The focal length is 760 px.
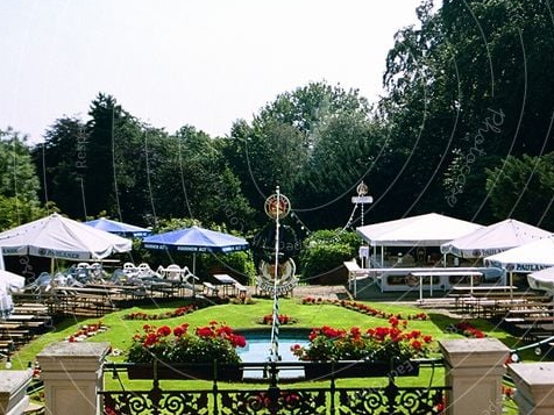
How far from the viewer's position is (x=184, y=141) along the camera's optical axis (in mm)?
26563

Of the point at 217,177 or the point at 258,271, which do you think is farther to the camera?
the point at 217,177

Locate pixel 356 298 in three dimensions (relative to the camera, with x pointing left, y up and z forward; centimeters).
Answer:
(-183, -207, 1745)

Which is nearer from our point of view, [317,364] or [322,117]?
[317,364]

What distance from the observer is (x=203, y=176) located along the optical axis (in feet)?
75.4

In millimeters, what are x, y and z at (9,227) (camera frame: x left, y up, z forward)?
(6192, -442, 18061)

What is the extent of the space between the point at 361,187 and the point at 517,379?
1784cm

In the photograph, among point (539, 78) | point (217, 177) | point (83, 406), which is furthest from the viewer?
point (217, 177)

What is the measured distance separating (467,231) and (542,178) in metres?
2.31

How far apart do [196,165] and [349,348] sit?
50.9 ft

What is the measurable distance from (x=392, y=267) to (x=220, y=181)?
6192 mm

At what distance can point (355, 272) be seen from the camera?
19.7 meters

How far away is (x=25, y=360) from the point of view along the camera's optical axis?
10567mm

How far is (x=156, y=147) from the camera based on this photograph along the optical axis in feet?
74.8

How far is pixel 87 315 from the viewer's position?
14.7 m

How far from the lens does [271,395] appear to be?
5621 mm

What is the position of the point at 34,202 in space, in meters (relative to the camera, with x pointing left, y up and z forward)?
(5.99, 0.13, 19.16)

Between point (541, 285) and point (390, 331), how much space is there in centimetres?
263

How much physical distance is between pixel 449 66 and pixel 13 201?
12.2 metres

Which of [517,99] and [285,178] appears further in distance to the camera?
[285,178]

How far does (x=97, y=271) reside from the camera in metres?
18.6

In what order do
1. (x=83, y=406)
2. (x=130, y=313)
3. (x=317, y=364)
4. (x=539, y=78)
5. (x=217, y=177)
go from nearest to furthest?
(x=83, y=406) < (x=317, y=364) < (x=130, y=313) < (x=539, y=78) < (x=217, y=177)

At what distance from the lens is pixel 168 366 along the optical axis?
7.28m
